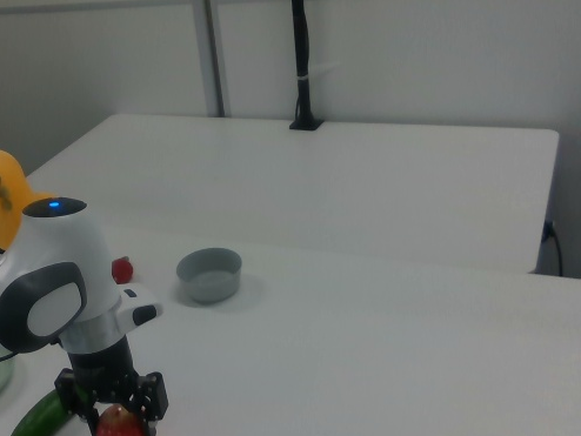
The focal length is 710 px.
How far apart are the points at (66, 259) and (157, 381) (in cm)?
21.7
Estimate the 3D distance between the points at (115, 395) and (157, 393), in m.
0.052
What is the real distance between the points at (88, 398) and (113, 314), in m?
0.147
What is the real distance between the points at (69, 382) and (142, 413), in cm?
10.3
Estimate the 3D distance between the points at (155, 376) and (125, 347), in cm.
5.6
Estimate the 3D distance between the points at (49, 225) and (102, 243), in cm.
7.5
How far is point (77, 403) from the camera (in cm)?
95.0
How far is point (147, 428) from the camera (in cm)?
92.5
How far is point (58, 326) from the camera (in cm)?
74.7
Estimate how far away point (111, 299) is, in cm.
82.4
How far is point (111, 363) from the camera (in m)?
0.857
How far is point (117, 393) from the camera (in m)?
0.892
